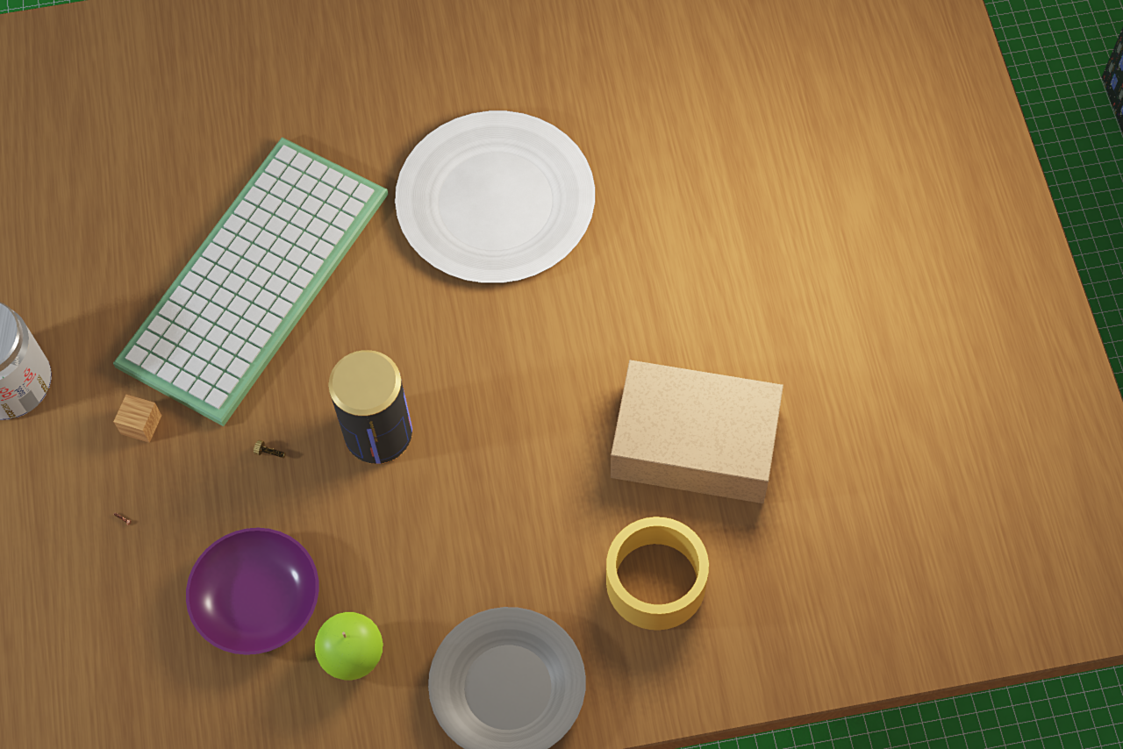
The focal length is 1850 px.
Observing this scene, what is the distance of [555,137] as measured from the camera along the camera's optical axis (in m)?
1.92

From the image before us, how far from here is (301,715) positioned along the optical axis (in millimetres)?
1678

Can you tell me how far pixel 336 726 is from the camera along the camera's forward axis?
167.3 centimetres

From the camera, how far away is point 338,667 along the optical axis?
5.417 ft

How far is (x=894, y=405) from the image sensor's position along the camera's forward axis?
70.83 inches

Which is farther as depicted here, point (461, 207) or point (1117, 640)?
point (461, 207)

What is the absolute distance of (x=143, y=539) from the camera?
5.755 ft

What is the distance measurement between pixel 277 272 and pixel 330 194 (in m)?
0.10

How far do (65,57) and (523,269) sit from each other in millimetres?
568

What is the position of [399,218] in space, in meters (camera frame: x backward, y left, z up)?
(-1.882, 0.165, 0.158)

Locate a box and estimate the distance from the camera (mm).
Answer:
(696, 431), 1729 mm

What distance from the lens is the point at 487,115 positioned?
1.93 metres

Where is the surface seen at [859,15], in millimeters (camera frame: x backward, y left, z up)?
(-1999, -322, 388)

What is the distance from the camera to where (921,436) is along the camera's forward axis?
1785 mm

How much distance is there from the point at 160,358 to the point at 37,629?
288 millimetres

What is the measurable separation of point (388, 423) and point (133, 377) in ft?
0.95

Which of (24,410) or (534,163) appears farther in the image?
(534,163)

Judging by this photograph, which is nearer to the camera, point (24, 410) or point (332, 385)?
point (332, 385)
